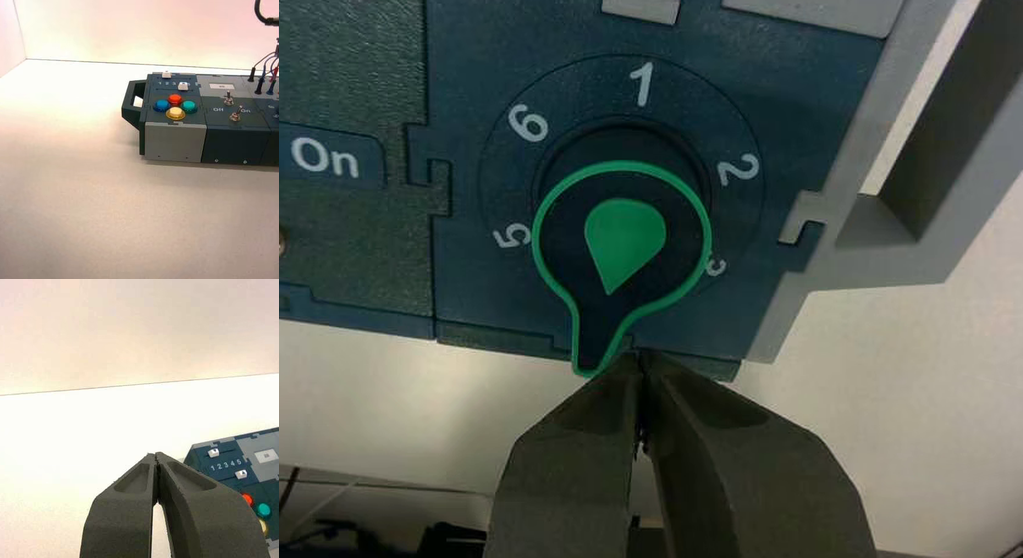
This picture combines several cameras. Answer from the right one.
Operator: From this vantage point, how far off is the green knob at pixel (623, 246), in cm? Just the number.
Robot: 11.8
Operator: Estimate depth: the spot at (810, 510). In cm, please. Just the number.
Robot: 7.3
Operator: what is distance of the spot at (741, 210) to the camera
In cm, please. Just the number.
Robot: 13.8
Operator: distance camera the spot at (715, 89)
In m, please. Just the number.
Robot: 0.119
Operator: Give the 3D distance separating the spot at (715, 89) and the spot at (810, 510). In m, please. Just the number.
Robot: 0.089
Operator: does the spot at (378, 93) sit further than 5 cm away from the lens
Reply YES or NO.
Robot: YES.
